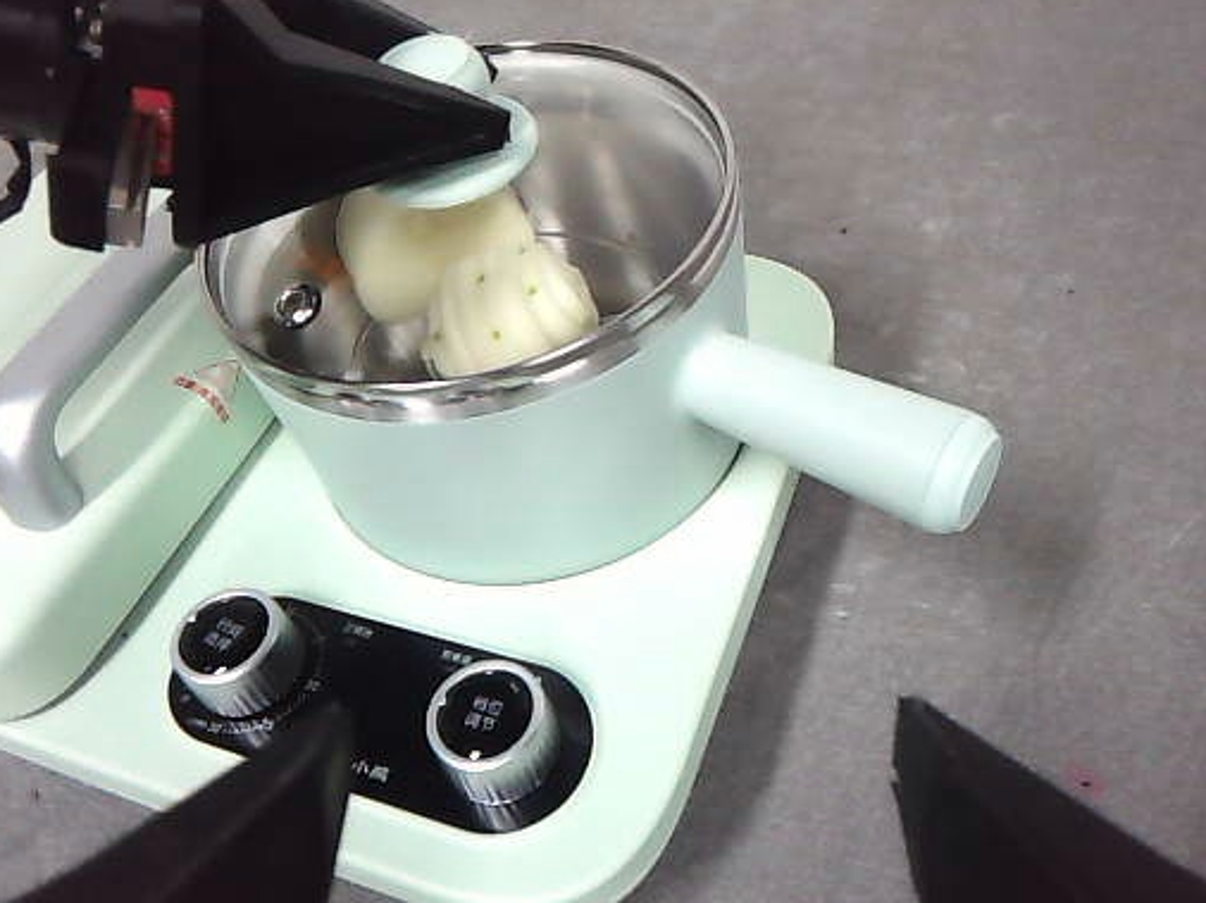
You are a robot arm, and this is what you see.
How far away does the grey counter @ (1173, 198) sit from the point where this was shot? about 48.4 cm
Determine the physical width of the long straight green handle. about 3.0 cm
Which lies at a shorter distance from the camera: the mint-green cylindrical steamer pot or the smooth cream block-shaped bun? the mint-green cylindrical steamer pot
